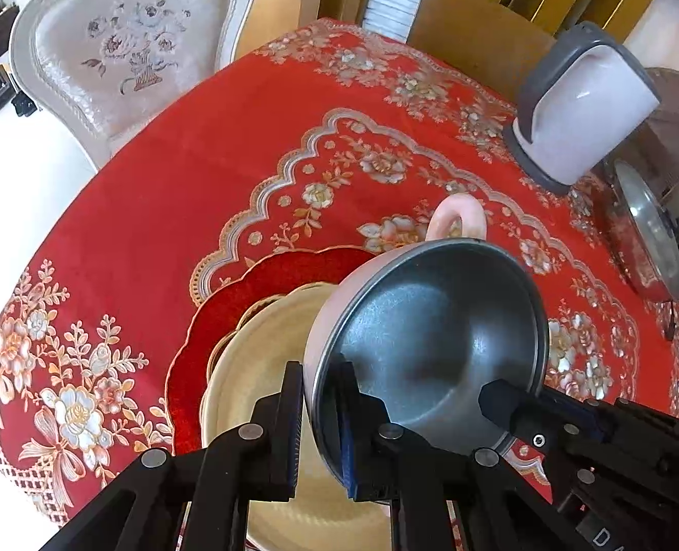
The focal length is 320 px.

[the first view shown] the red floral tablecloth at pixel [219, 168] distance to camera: 11 inches
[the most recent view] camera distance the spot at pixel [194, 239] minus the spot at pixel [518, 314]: 5 inches
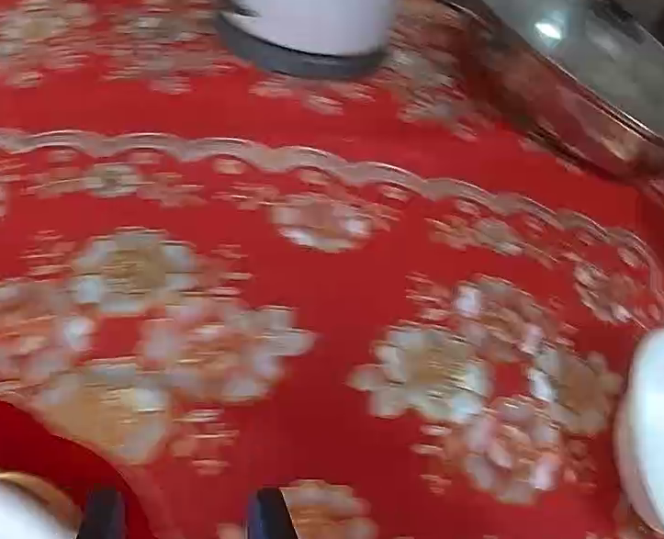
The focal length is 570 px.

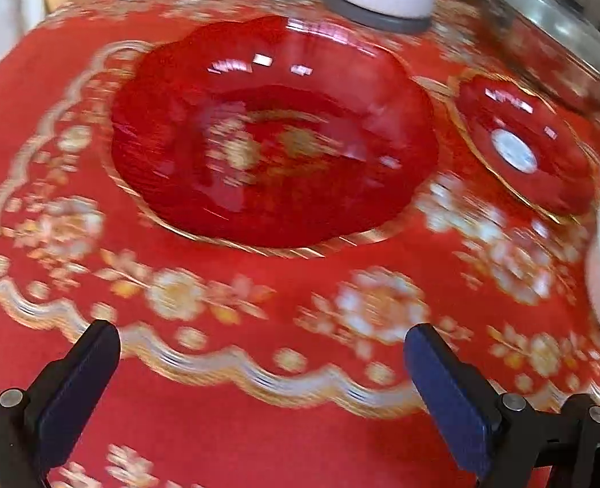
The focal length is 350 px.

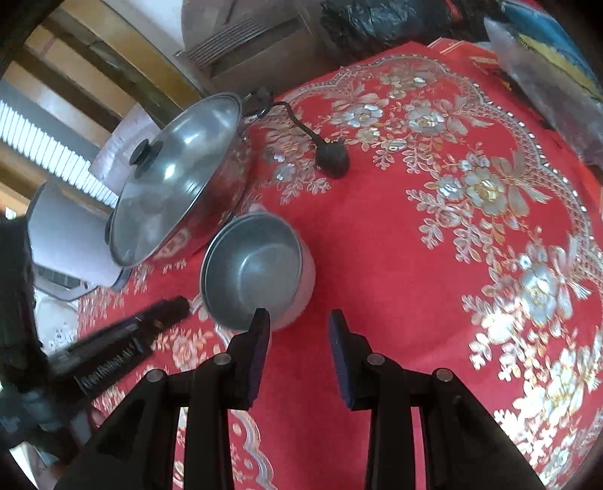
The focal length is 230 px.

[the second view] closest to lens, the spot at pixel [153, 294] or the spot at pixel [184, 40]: the spot at pixel [153, 294]
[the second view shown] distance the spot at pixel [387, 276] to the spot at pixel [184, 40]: 9 inches
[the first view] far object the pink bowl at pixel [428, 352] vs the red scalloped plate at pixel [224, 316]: the red scalloped plate
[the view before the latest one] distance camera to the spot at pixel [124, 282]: 7 inches
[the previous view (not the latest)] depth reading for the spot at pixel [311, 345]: 7 inches
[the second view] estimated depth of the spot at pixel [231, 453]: 9 inches
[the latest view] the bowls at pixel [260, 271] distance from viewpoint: 9 inches
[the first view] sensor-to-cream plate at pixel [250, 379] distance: 5 inches
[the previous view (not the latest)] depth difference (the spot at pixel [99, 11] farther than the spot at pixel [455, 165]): 3 inches
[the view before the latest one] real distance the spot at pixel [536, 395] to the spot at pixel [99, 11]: 23 inches
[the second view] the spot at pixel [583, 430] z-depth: 12 inches
